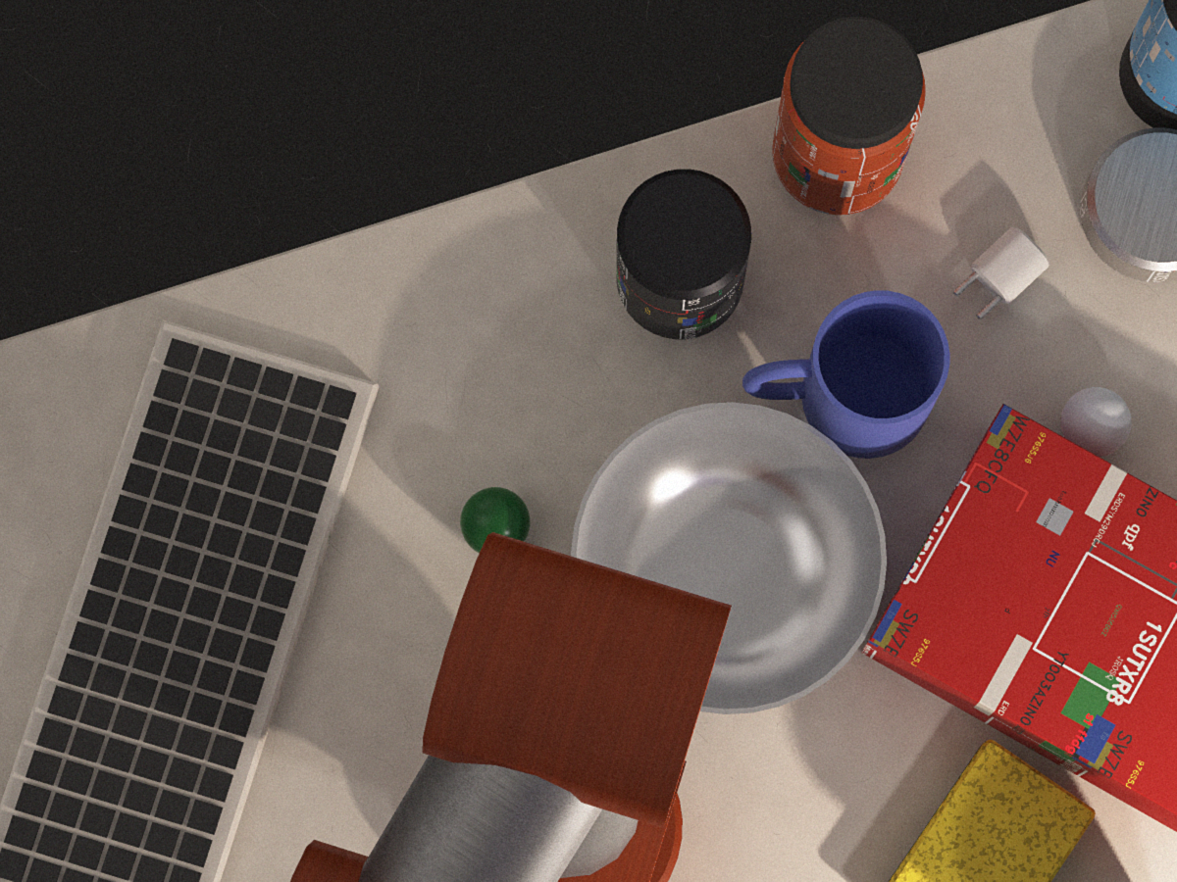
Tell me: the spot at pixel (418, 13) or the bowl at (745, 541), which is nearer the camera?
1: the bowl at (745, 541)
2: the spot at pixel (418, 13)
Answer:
1
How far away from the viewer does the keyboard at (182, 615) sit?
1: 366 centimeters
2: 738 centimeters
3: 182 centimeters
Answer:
3
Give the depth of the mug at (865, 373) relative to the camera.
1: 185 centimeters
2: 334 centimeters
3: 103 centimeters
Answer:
1
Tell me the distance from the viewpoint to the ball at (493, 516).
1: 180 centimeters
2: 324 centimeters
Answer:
1
